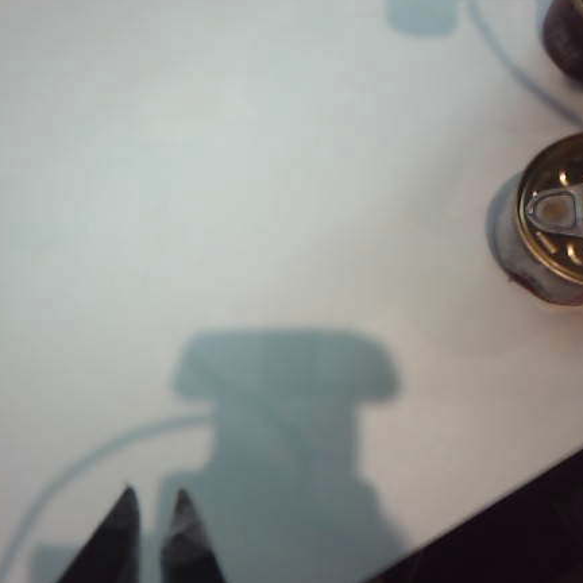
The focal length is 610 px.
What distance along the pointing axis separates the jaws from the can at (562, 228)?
12.0 cm.
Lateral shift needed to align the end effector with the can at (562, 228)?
Right: 12.2 cm.
